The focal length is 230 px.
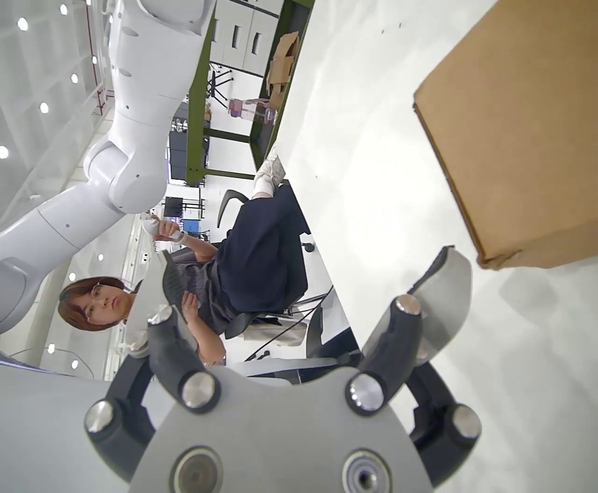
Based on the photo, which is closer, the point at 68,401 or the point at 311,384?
the point at 311,384

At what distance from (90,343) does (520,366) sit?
188.45 inches

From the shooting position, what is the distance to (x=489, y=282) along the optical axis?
0.436ft

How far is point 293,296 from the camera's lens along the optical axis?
660 mm

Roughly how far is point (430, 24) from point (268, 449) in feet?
0.880

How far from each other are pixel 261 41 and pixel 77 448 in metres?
1.962

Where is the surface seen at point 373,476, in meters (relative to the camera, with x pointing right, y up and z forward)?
(0.018, -0.051, 0.044)

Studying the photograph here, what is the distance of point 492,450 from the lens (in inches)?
4.92

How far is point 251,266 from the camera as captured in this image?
516mm

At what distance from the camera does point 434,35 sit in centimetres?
15.5

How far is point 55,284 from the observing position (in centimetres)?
335.2

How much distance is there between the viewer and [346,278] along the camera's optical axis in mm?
271

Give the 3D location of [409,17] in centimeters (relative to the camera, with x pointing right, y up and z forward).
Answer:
(10.3, 19.0, 17.2)

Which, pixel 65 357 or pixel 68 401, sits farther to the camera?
pixel 65 357

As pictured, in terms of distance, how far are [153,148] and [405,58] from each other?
362 mm

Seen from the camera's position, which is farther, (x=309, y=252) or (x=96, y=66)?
(x=96, y=66)

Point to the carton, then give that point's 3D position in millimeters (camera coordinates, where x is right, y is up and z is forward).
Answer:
(513, 140), at (71, 31, 64)

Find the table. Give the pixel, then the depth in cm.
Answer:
(397, 186), 19.6 cm

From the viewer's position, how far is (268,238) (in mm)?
512
